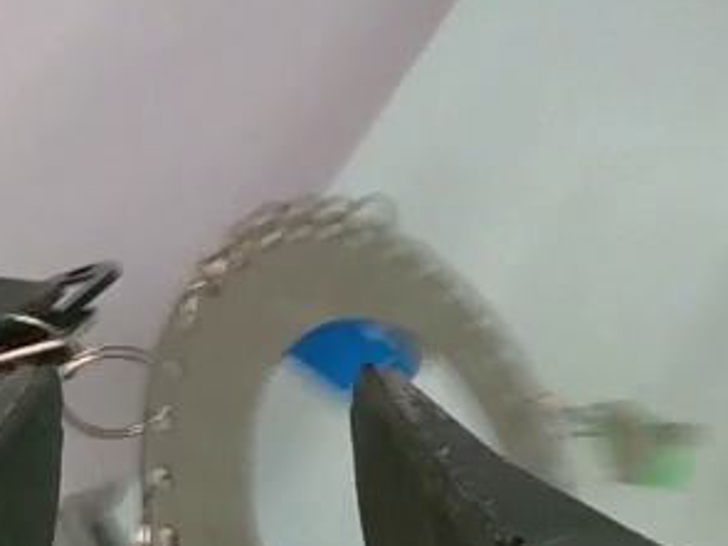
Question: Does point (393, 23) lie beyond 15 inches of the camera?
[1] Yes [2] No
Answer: 1

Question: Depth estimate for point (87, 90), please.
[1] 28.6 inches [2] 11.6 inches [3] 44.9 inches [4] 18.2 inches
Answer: 1

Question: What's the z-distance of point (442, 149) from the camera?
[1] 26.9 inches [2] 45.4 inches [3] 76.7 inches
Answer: 1

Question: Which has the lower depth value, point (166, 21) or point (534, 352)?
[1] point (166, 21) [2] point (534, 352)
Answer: 2

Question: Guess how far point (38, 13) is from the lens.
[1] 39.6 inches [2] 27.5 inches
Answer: 2

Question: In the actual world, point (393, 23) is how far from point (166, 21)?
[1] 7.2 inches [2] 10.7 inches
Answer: 1

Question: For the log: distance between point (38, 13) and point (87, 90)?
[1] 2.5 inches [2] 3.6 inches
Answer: 1

